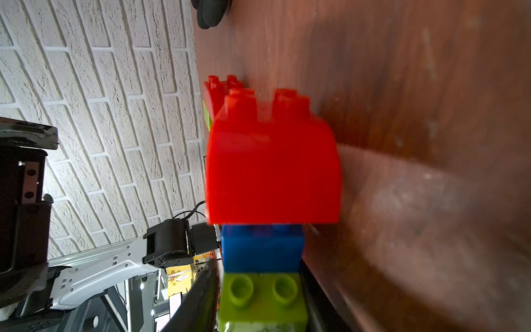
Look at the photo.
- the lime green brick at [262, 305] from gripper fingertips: 3 centimeters
